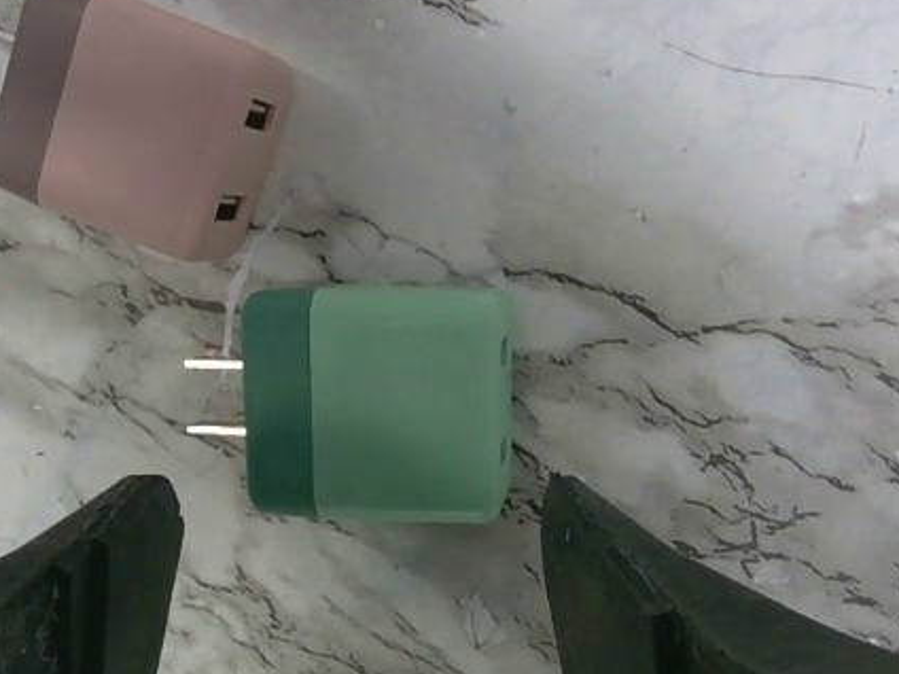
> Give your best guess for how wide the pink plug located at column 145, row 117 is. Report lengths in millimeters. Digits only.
50
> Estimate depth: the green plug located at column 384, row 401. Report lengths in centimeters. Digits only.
15.6
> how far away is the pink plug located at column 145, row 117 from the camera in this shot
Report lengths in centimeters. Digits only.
16.1
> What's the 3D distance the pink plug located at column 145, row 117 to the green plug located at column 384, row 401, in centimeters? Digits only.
6.5
